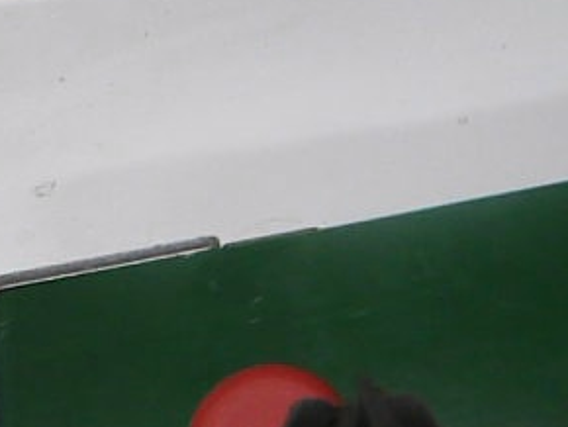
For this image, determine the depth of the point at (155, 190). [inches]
16.1 inches
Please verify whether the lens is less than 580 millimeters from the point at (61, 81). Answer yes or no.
yes
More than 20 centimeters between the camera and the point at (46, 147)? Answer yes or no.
yes
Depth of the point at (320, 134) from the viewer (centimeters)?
41.5 centimeters
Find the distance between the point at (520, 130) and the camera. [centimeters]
40.6 centimeters
